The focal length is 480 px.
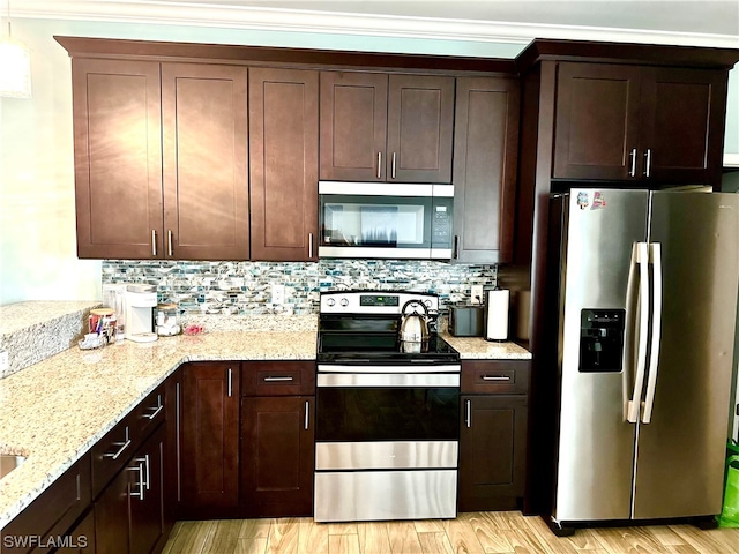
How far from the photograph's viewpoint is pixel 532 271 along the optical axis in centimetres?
251

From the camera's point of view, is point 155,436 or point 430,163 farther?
point 430,163

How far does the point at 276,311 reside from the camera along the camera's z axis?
9.66 feet

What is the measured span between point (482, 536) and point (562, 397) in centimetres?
81

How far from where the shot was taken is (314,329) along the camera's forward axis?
2.90 metres

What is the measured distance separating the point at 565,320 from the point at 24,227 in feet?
9.87

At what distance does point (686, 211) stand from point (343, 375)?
1.83 m

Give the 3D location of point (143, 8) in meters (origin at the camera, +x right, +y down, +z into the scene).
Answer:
(-1.27, -1.51, 2.67)

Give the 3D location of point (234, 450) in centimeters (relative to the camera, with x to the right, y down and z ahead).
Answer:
(-68, 87, 239)

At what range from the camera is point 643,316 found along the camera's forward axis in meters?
2.25

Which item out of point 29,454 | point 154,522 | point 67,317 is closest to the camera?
point 29,454

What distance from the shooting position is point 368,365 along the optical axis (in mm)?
2379

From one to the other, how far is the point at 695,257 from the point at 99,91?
3112 mm

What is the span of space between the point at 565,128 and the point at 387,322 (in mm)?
1464

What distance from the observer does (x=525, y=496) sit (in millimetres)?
2566

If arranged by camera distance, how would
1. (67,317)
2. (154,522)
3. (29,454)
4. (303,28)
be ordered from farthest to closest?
(303,28) > (67,317) > (154,522) > (29,454)

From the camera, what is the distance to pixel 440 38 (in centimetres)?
291

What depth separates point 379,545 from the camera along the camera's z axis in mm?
2301

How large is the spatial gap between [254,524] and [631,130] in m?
2.83

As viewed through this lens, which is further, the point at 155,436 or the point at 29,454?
the point at 155,436

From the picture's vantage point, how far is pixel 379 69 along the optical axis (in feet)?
8.50

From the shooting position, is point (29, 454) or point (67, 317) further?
point (67, 317)

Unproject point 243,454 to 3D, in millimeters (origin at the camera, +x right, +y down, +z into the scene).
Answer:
(-639, 896, 2404)
